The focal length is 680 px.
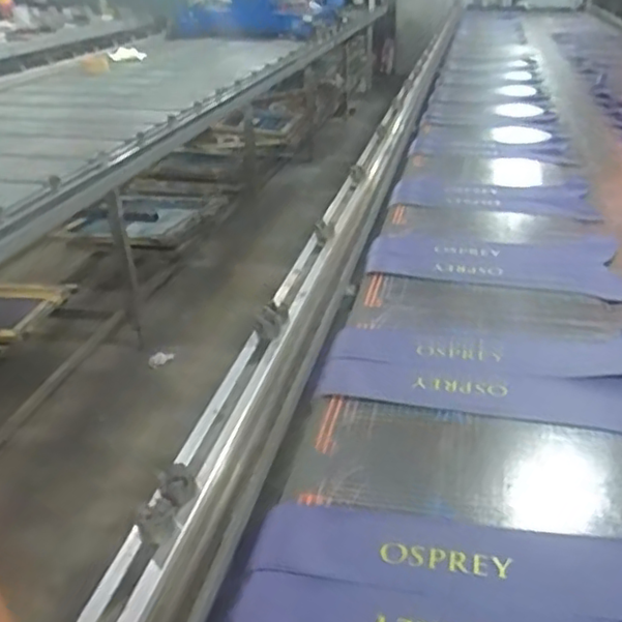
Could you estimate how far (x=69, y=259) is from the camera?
271.6cm

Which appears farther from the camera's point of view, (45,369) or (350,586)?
(45,369)

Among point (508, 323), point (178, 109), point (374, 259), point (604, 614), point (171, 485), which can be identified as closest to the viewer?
point (604, 614)

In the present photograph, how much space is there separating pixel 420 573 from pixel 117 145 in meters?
1.559

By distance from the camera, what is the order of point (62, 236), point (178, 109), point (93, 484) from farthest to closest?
point (62, 236) → point (178, 109) → point (93, 484)

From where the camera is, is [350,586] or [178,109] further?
[178,109]

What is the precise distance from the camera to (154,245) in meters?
2.612

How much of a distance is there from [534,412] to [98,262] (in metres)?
2.232

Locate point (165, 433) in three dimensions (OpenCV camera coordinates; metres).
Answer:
(-0.451, 0.381, 2.117)

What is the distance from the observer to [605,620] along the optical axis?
0.569m

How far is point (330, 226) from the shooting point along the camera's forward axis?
1266 millimetres

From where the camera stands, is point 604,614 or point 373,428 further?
point 373,428

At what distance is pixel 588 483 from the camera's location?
0.711 meters

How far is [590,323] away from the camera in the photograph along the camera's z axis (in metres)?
1.018

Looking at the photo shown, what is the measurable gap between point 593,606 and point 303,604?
0.262 meters

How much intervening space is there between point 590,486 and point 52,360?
198.4 cm

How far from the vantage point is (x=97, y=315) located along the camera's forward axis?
2.466 metres

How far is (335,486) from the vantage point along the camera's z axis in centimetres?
73.0

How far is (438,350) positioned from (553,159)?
1.021 metres

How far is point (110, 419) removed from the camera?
215.7 cm

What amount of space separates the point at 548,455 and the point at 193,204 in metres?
2.303

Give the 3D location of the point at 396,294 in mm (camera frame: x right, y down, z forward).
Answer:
(144, -27, 1125)

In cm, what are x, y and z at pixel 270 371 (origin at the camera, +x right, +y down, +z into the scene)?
(-5.5, 8.3, 93.4)
